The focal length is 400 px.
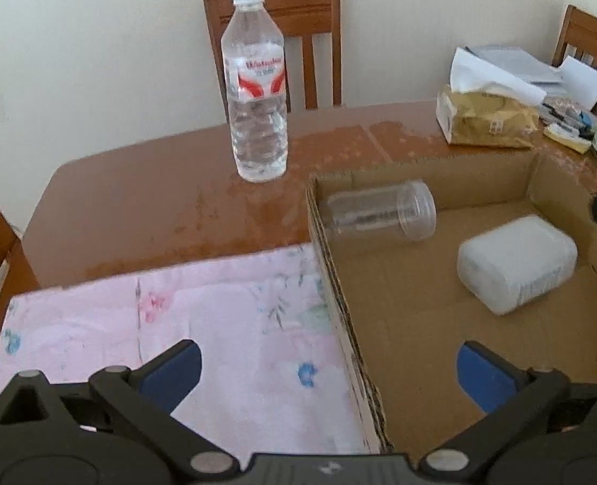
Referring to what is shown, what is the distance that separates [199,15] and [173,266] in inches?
36.89

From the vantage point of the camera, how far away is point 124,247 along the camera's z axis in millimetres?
399

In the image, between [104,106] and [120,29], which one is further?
[104,106]

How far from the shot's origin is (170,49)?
1046 millimetres

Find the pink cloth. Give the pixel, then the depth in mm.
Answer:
(173, 313), 322 mm

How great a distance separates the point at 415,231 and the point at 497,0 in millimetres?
1279

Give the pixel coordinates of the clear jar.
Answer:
(380, 218)

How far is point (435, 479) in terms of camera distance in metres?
0.054

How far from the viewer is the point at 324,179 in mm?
334

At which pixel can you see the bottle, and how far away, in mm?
[256,87], 387 mm

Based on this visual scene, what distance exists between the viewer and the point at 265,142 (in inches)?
17.06

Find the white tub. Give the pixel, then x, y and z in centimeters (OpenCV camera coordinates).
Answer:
(517, 265), at (16.0, 1.6, 26.2)

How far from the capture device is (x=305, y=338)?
0.301m

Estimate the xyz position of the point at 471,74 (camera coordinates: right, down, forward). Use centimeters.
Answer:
(22.1, -22.1, 45.5)

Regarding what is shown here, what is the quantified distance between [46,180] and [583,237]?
1.480 metres

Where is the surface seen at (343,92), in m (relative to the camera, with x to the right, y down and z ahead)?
(0.143, -0.496, 1.258)

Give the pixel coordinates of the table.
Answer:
(146, 190)

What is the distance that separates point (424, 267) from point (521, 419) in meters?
0.269

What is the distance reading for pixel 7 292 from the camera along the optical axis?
14.18 inches

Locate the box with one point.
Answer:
(334, 286)

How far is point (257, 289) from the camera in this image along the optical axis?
0.338m

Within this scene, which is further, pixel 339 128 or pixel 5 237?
pixel 339 128

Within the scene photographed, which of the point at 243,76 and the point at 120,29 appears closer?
the point at 243,76
